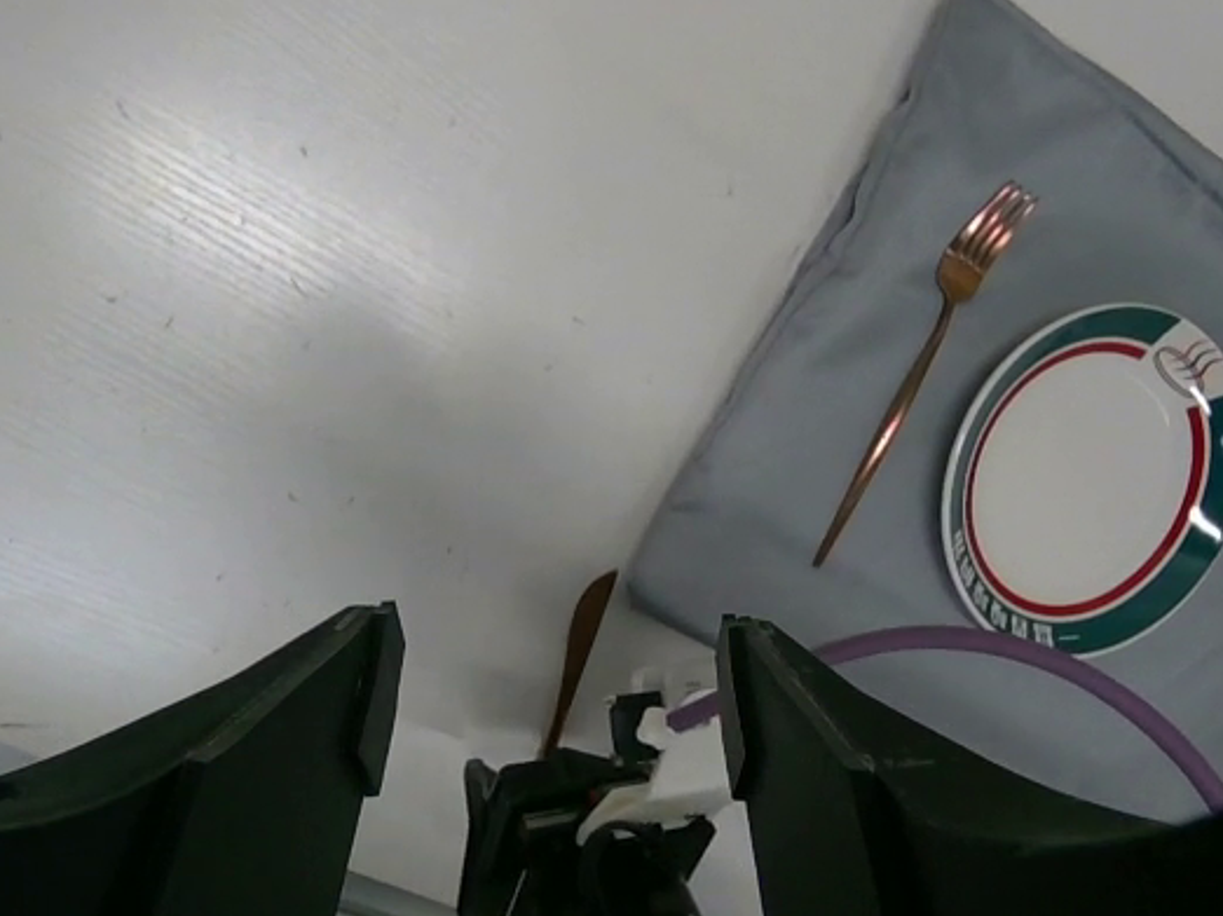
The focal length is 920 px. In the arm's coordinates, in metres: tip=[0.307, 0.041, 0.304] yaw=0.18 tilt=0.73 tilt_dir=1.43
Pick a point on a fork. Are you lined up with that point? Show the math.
Fork: pixel (973, 251)
Where the gripper would land, going straight down: (408, 443)
Offset right in the image ~ 0.287 m
Offset up in the image ~ 0.094 m
Image right, in the arm's axes = (cos(yaw), sin(yaw)) = (cos(0.18), sin(0.18)) = (0.984, 0.179)
Image up, in the arm's axes = (-sin(yaw), cos(yaw)) = (-0.179, 0.984)
Move = offset right * image right + offset up * image up = 0.287 * (0.984, 0.179) + 0.094 * (-0.179, 0.984) = (0.266, 0.144) m
Target = tip + move = (0.307, 0.041) + (0.266, 0.144) = (0.573, 0.185) m
Distance to move = sqrt(0.266**2 + 0.144**2) = 0.302 m
Lined up (within 0.02 m)? 0.302 >= 0.02, so no
